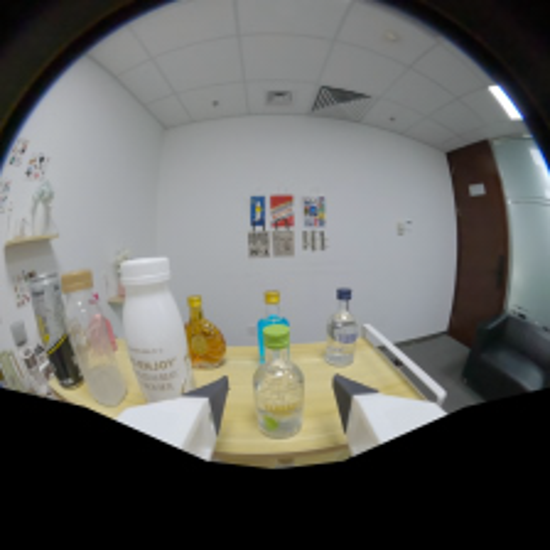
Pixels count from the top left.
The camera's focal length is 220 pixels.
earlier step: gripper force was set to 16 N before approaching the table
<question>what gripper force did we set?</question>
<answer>16 N</answer>
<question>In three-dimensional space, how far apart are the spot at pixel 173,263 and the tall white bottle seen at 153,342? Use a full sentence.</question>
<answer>The distance from the spot at pixel 173,263 to the tall white bottle seen at 153,342 is 200.0cm.</answer>
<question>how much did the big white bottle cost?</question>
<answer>can't tell from the photo</answer>
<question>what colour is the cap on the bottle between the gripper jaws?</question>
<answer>The cap is green.</answer>
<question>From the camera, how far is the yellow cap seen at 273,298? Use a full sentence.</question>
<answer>The estimated depth of the yellow cap seen at 273,298 from the camera is 24.1cm.</answer>
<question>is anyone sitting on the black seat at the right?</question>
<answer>No, the seat is empty.</answer>
